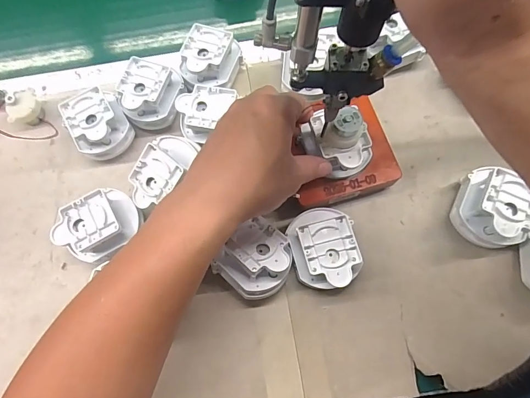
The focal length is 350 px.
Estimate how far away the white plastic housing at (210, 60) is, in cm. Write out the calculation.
Edge pixels: (210, 26), (210, 85)
Physical size: about 6.2 cm
Size in the image = 85 - 26 = 59 px
Distance from the camera = focal length * physical size / size in the image = 350 * 6.2 / 59 = 36.8 cm
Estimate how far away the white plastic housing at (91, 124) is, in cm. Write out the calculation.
Edge pixels: (79, 94), (116, 157)
Physical size: about 7.5 cm
Size in the image = sqrt((116 - 79)^2 + (157 - 94)^2) = 73 px
Distance from the camera = focal length * physical size / size in the image = 350 * 7.5 / 73 = 36.0 cm
